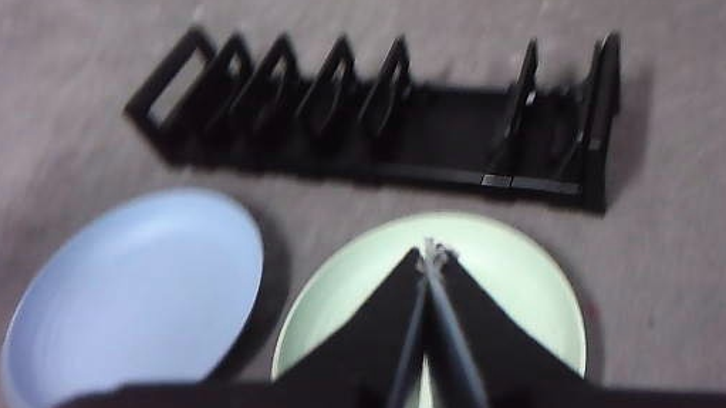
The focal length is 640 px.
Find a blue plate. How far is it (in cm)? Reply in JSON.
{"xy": [147, 296], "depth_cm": 50.4}
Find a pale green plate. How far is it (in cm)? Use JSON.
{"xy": [506, 262], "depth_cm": 44.9}
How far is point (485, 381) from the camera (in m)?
0.08
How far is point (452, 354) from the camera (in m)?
0.10
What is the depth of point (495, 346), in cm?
9.0
